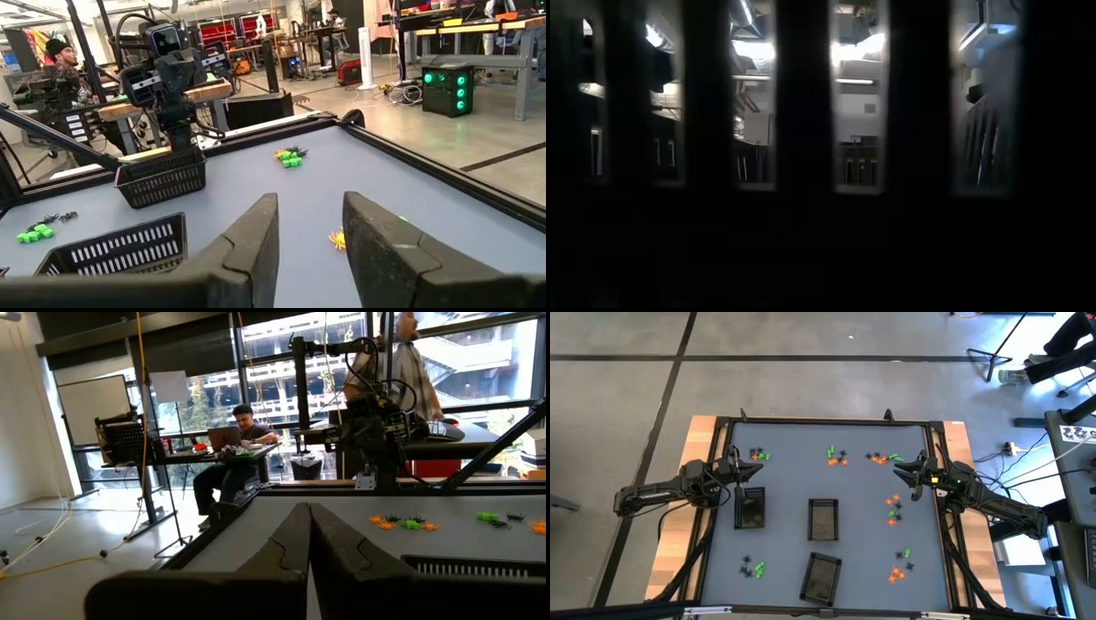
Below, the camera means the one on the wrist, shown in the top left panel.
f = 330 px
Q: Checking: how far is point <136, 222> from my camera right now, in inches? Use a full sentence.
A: Seen from the camera, point <136, 222> lies at a depth of 20.3 inches.
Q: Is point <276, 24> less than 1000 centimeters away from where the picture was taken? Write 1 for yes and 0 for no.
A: 1
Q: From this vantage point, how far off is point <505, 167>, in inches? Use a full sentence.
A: The z-distance from the camera to point <505, 167> is 84.7 inches.
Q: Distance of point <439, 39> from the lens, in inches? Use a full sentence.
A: Point <439, 39> is at a depth of 142.1 inches.
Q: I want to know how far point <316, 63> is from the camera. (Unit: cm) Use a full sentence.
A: The range from the camera to point <316, 63> is 531.9 centimeters.
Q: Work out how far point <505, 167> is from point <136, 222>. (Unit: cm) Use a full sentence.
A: The estimated distance from point <136, 222> to point <505, 167> is 240.1 centimeters.
